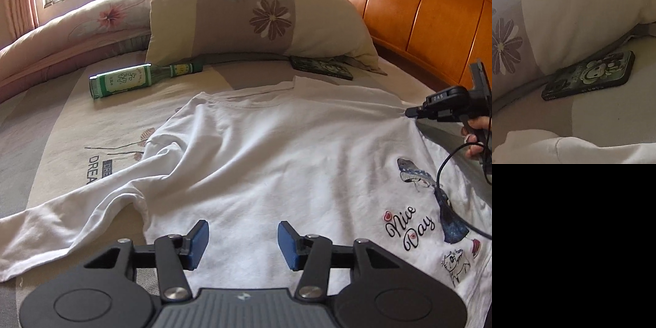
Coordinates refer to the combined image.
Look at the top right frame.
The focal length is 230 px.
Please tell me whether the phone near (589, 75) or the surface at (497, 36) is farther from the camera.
The surface at (497, 36) lies farther out.
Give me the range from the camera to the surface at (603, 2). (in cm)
It's roughly 35.9 cm from the lens.
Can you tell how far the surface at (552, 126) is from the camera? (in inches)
Roughly 12.3 in from the viewpoint.
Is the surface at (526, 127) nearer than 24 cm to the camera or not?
No.
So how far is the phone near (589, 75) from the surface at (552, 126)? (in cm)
It comes to 9.6 cm.
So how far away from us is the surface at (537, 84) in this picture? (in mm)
I'd estimate 453 mm.
